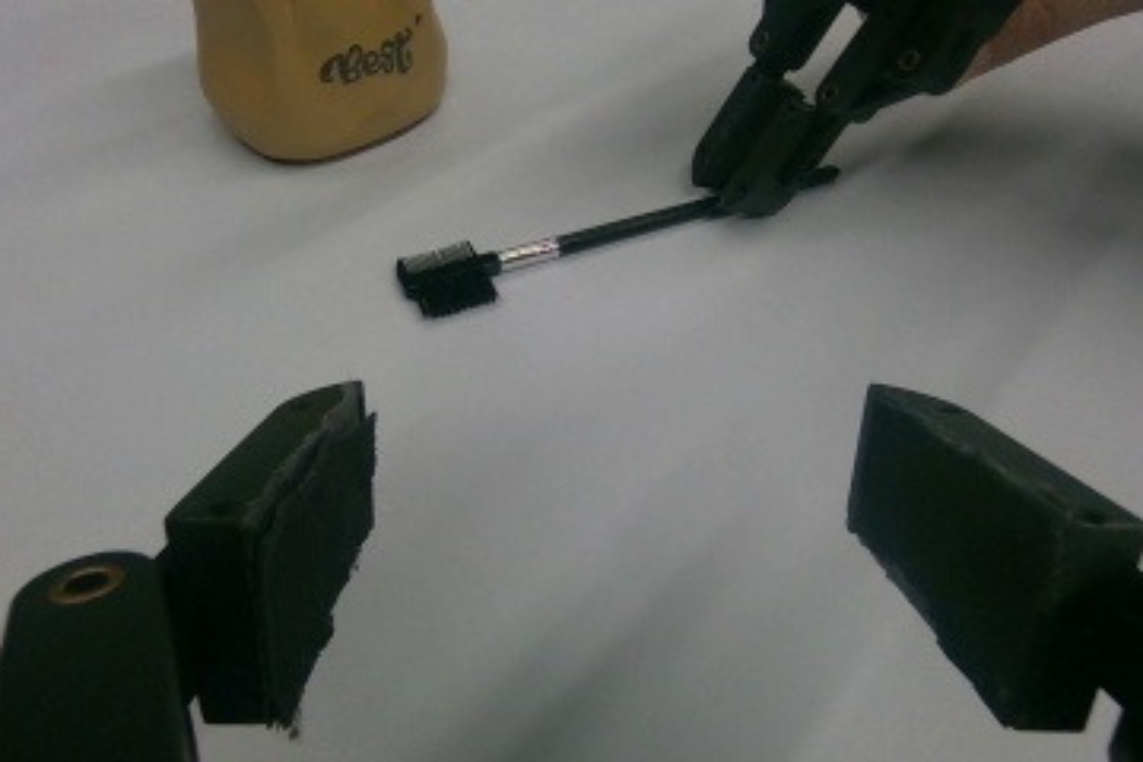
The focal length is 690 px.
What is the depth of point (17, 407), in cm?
17.6
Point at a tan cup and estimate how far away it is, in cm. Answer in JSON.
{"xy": [322, 71], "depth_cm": 21.5}
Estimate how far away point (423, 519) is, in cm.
16.5
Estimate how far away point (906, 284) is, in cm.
22.5
